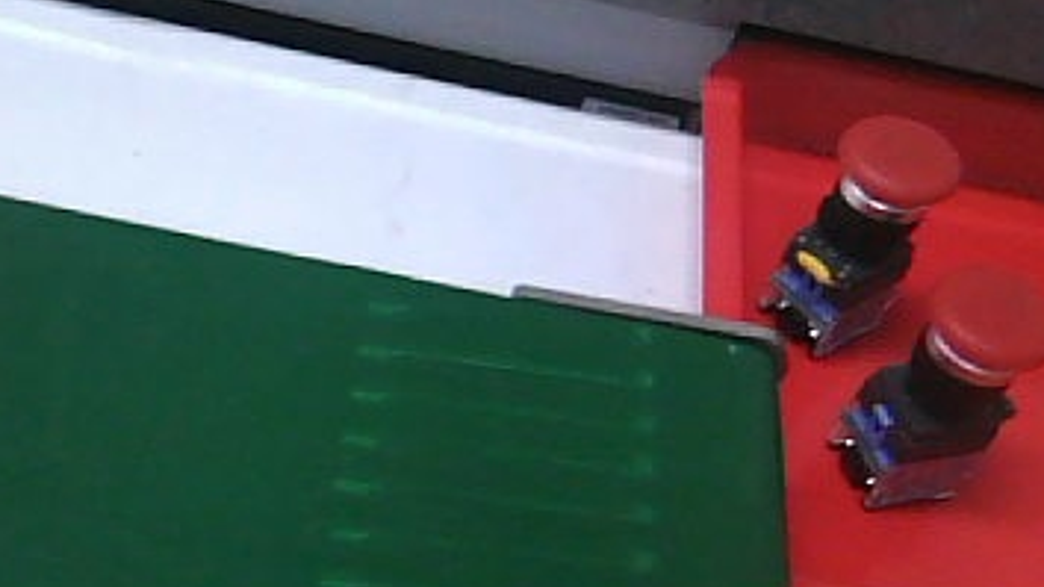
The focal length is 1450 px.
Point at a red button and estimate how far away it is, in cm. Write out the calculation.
Location: (895, 157)
Opposite edges: (841, 162), (959, 162)
Span in pixels = 959 - 841 = 118 px
Actual span ≈ 3.6 cm
Distance from the camera = focal length · actual span / span in pixels = 1450 · 3.6 / 118 = 44.2 cm
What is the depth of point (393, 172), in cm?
52.7
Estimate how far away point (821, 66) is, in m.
0.526
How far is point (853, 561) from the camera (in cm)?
44.8
